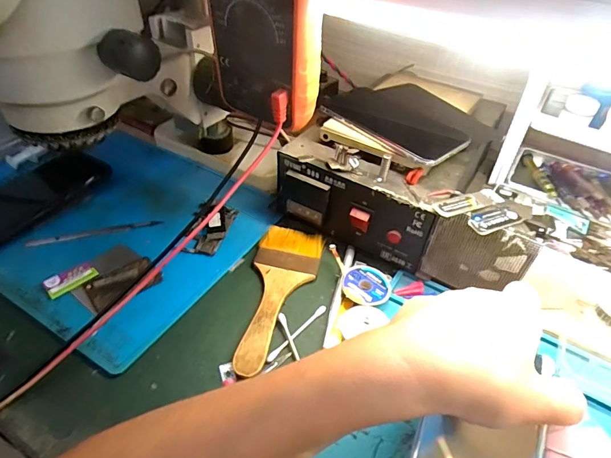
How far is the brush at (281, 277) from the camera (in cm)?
36.8
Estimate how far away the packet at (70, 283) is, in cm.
37.2
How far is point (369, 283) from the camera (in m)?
0.369
